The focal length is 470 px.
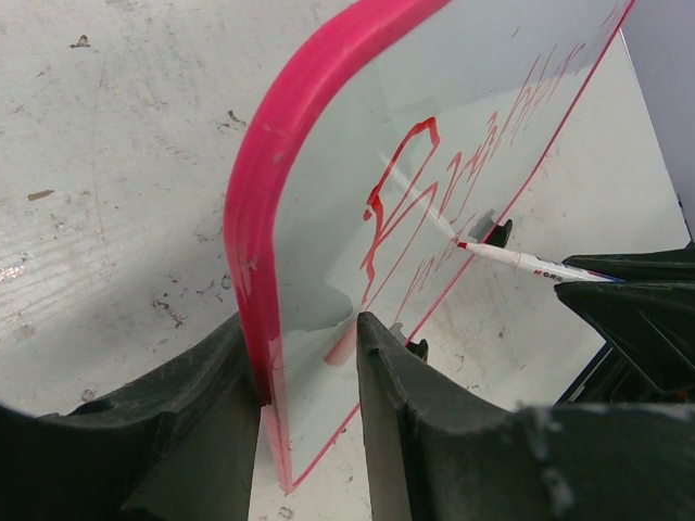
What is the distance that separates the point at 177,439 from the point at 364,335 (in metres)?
0.062

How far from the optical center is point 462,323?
409 mm

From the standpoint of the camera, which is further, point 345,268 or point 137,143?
point 137,143

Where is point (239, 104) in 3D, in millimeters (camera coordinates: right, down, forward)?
(-72, -103, 310)

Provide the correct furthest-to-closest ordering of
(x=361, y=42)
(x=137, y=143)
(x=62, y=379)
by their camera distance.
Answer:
(x=137, y=143)
(x=62, y=379)
(x=361, y=42)

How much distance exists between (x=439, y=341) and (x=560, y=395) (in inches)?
7.00

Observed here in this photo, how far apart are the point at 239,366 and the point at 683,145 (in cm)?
82.5

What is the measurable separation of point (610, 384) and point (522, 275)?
6.85 inches

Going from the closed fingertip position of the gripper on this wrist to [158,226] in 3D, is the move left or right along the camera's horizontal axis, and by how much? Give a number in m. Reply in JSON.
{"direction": "left", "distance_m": 0.099}

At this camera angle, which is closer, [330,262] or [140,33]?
[330,262]

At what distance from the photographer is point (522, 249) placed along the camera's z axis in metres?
0.468

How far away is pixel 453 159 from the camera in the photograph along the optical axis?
14.7cm

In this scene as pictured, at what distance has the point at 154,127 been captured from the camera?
0.276 m

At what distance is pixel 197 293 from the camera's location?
0.280 m

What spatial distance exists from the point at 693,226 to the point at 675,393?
2.067 ft

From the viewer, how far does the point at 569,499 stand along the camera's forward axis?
0.030 meters

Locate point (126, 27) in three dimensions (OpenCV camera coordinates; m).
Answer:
(-0.131, -0.138, 0.272)

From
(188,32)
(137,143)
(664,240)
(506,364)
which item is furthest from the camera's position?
(664,240)

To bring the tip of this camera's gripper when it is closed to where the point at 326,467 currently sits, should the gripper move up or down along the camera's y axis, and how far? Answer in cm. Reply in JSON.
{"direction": "down", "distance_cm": 12.2}

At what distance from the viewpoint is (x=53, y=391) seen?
231 mm

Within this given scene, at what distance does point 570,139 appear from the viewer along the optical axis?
53.9 centimetres

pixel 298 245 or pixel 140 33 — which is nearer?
pixel 298 245

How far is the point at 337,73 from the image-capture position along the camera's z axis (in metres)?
0.065

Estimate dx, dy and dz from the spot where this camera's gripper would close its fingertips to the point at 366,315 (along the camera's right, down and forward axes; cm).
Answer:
(1.8, -0.3, -1.4)

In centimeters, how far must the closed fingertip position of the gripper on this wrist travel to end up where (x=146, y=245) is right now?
15.9

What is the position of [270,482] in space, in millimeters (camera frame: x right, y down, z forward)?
(-49, 141, 292)

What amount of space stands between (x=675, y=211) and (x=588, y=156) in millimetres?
224
